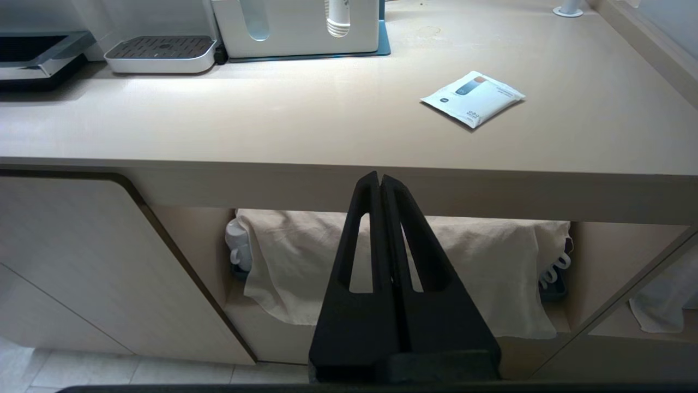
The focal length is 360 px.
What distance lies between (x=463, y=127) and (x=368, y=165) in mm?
151

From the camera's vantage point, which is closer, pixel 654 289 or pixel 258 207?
pixel 258 207

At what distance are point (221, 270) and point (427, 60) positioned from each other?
63.0 cm

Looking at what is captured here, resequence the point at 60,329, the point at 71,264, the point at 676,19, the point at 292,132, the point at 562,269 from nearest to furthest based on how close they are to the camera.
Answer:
1. the point at 292,132
2. the point at 676,19
3. the point at 71,264
4. the point at 562,269
5. the point at 60,329

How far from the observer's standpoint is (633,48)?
62.6cm

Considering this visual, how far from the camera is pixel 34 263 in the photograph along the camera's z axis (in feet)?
2.417

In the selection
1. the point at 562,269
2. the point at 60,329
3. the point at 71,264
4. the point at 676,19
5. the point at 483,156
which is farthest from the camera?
the point at 60,329

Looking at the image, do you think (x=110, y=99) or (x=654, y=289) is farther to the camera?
(x=654, y=289)

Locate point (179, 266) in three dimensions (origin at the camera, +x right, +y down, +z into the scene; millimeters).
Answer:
(-326, 122, 682)

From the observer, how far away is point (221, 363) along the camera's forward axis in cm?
117.2

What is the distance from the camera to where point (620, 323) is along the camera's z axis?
2.649 ft

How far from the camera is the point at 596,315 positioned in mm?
721

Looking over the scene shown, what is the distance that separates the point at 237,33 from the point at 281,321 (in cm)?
64.4

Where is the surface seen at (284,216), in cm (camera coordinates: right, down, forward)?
(-14.6, 3.2, 80.4)

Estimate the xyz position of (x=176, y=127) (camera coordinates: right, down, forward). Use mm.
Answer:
(-254, -110, 524)

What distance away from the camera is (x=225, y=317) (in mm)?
889

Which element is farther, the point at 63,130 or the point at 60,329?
the point at 60,329

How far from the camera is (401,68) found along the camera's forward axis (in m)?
0.609

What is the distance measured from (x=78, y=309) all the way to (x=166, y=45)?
72.4cm

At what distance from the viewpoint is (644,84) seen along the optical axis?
0.546 metres

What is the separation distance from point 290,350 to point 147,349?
1.558 feet

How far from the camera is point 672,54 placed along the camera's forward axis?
555 mm

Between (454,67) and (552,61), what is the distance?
170 millimetres
